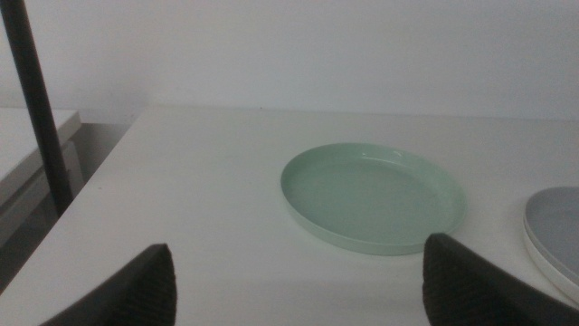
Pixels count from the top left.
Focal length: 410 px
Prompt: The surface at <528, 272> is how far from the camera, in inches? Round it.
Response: 13

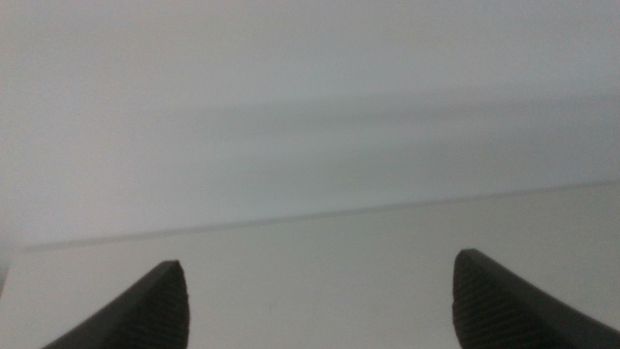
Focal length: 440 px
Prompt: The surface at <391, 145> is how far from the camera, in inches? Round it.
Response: 25

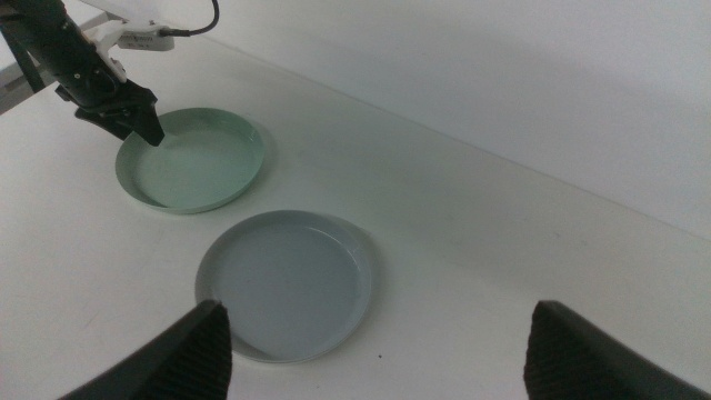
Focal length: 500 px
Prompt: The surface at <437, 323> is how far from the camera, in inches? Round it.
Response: 21

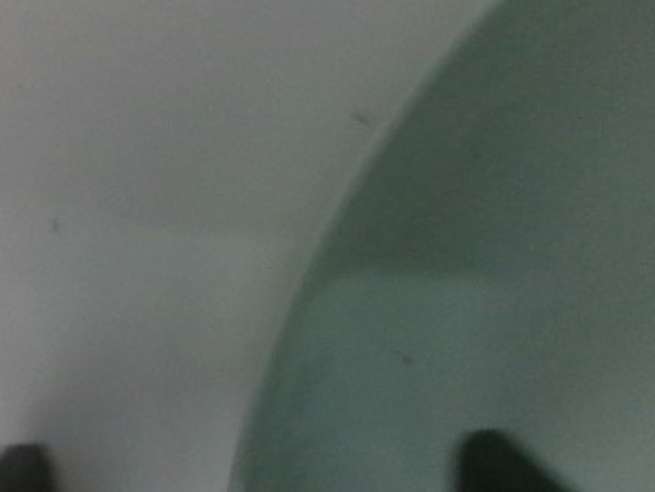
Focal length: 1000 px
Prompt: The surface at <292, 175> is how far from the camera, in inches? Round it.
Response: 5

